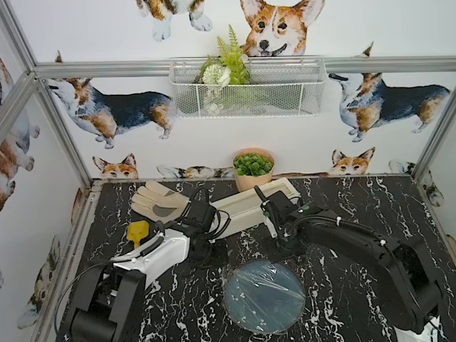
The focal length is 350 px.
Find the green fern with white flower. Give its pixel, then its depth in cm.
(227, 66), 83.5 cm
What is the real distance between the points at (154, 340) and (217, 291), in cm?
20.1
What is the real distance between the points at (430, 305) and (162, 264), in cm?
44.7
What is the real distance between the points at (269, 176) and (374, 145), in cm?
39.0
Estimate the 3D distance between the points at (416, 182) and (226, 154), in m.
0.697
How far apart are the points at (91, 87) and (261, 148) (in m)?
0.560
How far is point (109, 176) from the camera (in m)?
1.263
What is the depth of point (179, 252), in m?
0.665
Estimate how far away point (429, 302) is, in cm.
55.6
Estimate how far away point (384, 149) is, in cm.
119.8
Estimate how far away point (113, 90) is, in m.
1.012
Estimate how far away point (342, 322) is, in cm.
90.5
